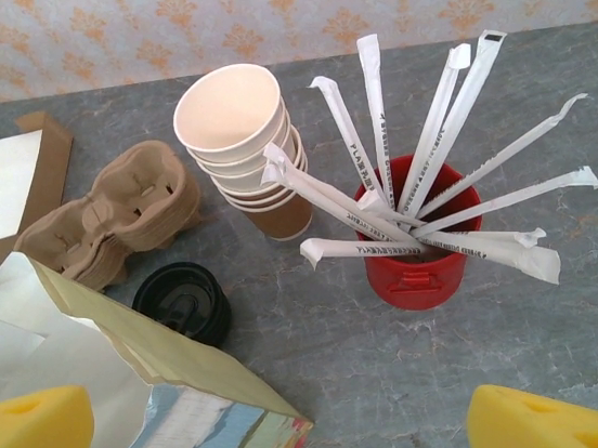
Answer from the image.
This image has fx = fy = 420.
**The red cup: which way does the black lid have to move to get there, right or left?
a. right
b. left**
a.

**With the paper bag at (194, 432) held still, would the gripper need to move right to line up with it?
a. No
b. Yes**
a.

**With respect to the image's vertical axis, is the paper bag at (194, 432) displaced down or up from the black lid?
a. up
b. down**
b.

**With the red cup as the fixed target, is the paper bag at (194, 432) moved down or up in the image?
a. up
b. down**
a.

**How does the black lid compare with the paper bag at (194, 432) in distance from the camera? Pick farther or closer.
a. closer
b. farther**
b.

